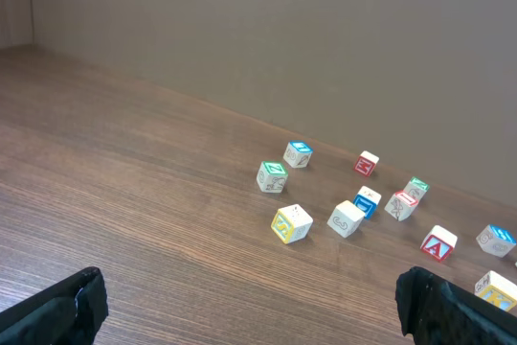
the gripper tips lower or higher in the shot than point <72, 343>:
higher
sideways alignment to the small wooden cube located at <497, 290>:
0.265 meters to the right
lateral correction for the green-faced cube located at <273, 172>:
0.019 meters to the right
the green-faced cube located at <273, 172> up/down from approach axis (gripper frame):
0.105 meters down
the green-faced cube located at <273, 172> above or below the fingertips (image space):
above
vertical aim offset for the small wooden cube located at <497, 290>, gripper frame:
0.195 meters down
